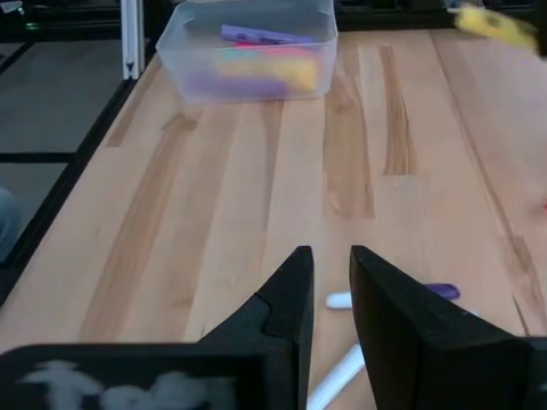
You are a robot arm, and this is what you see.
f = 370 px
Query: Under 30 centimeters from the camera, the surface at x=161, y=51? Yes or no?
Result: No
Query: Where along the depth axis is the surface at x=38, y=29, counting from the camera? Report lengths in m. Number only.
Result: 0.570
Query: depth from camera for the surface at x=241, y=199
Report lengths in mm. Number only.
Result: 324
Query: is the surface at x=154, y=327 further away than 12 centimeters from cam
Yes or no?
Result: Yes
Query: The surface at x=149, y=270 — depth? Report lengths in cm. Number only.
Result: 28.7
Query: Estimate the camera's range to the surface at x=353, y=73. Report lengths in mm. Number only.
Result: 436
